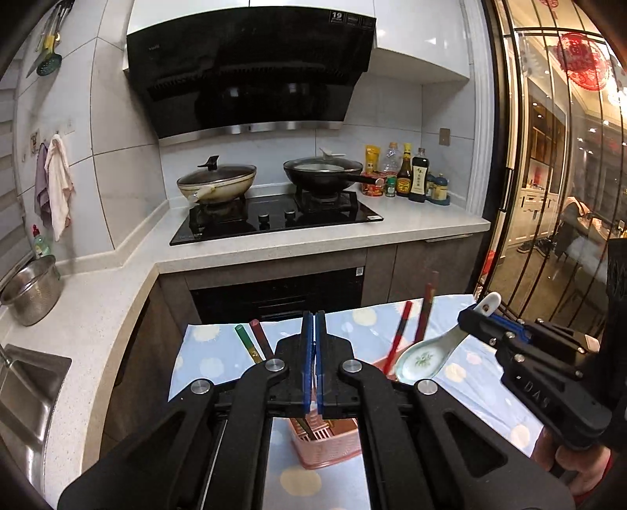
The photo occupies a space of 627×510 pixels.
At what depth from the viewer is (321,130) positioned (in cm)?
110.5

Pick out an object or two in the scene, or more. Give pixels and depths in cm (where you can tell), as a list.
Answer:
- pink utensil basket (327, 445): 18.6 cm
- spotted blue tablecloth (482, 387): 31.9 cm
- white ceramic spoon (427, 355)

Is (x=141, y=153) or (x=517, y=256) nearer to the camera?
(x=141, y=153)

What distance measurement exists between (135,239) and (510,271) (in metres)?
2.987

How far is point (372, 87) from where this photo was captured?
41.26 inches

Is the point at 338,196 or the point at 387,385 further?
the point at 338,196

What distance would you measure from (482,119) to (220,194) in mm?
1149

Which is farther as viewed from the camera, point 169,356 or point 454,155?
point 454,155

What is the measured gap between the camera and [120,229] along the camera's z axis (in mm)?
605

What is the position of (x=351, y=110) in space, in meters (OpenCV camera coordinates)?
(0.193, -0.751, 1.088)

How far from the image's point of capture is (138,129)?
0.677m

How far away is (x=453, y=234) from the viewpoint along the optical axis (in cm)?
84.6

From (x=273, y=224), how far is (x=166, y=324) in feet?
1.626

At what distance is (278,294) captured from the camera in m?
0.786

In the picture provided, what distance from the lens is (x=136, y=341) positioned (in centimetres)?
43.4

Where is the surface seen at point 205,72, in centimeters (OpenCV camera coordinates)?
(-38.4, -64.2, 60.7)

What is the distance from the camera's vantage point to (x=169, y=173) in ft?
3.302

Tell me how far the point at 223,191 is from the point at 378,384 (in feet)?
2.708
